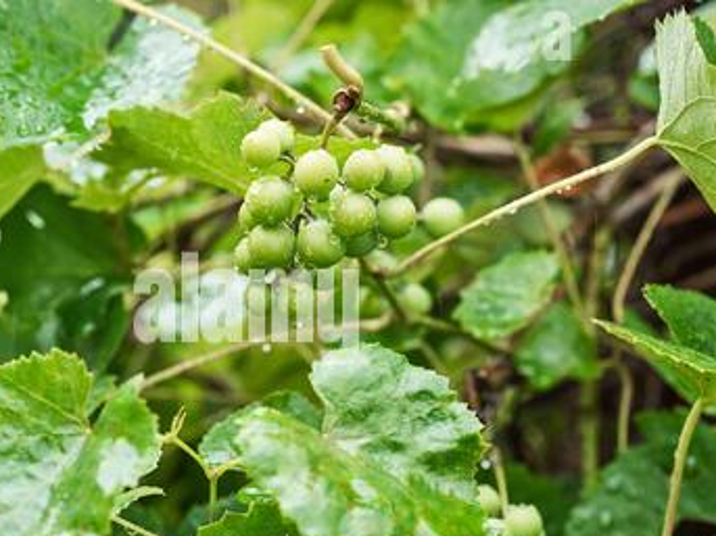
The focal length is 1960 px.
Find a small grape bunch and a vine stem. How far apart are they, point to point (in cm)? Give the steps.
Small grape bunch: at (328, 203), depth ≈ 60.3 cm
Vine stem: at (527, 203), depth ≈ 62.3 cm
Offset across the image ≈ 6.4 cm
Depth offset = 62.3 - 60.3 = 2.0 cm
Total distance = √(offset across the image² + depth offset²) = √(6.4² + 2.0²) = 6.7 cm
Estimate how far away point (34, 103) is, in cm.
65.0
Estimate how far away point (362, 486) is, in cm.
54.2
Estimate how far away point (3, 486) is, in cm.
56.6
